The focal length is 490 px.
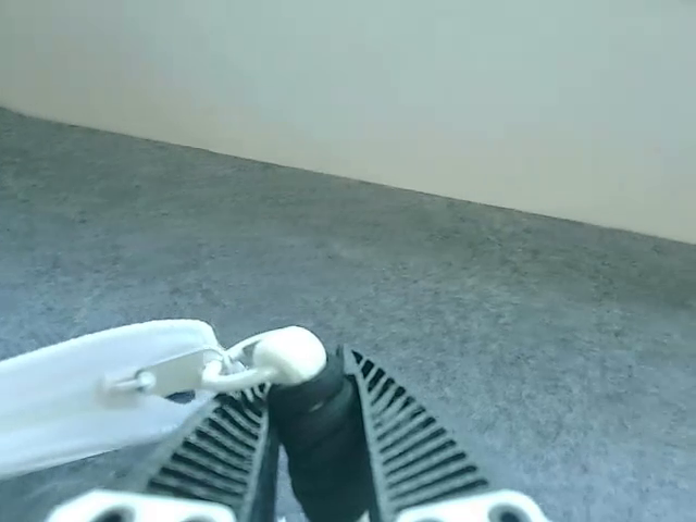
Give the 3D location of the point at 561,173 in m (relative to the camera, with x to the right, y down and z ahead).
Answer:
(0.189, -0.083, 0.461)

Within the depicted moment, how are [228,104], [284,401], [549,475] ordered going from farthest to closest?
[228,104] → [549,475] → [284,401]

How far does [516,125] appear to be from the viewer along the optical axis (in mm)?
446

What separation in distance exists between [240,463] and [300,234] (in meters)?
0.385

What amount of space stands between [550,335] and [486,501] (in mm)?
326

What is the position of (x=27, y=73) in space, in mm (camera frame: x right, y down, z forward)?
(-382, -216, 561)

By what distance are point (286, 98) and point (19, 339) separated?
0.312 metres

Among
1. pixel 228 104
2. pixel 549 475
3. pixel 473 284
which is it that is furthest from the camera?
pixel 228 104

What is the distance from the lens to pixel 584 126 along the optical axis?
430 millimetres

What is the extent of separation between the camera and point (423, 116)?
0.465m

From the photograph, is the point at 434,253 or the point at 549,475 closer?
the point at 549,475

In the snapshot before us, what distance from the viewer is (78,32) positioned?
50.9 centimetres

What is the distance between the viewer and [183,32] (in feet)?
1.565

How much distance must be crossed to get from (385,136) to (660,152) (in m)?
0.245

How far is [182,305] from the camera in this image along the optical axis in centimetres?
38.8

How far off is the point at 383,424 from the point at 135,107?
560 millimetres

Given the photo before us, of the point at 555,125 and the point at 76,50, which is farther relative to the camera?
the point at 76,50

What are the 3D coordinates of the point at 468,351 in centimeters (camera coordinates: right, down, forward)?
(7.9, 6.6, 35.9)

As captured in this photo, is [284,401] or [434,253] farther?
[434,253]

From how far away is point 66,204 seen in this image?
49.1 cm

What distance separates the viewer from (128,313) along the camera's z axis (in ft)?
1.245

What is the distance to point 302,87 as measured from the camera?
1.576ft

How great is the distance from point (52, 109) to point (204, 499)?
65.0 cm
